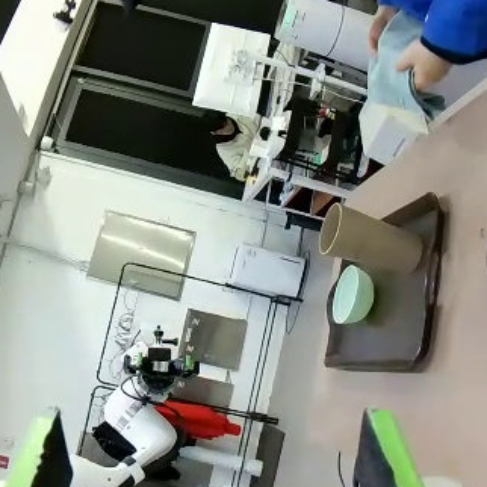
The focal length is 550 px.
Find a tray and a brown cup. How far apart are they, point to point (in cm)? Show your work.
Tray: pixel (390, 341), depth ≈ 89.2 cm
Brown cup: pixel (351, 235), depth ≈ 82.4 cm
Difference across the image ≈ 19.5 cm
Depth difference = 89.2 - 82.4 = 6.8 cm
Distance = sqrt(difference across the image^2 + depth difference^2) = sqrt(19.5^2 + 6.8^2) = 20.7 cm
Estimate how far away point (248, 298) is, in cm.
441.0
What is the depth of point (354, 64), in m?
3.108
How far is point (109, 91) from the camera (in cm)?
439.9
